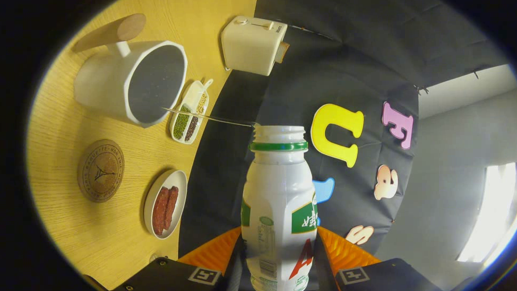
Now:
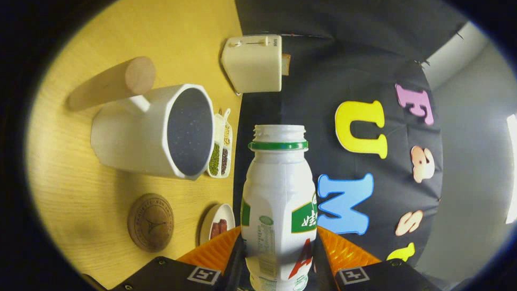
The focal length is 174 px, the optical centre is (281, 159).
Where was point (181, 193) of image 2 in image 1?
[139, 148]
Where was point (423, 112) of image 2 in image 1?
[402, 136]
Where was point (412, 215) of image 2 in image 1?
[363, 229]
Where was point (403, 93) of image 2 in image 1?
[389, 112]
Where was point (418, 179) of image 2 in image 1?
[377, 196]
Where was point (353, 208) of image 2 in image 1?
hidden
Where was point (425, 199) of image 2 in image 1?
[380, 218]
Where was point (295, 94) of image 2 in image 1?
[282, 83]
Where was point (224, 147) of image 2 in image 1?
[196, 115]
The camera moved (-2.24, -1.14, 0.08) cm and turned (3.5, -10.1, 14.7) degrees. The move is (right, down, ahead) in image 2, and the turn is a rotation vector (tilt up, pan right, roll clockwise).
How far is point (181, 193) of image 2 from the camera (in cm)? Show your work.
Same point in image 1: (139, 148)
Lens distortion: too large to triangulate
Depth by eye ≈ 23.1 cm
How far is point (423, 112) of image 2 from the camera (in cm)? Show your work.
Same point in image 1: (402, 136)
Lens distortion: too large to triangulate
Depth by eye ≈ 81.8 cm
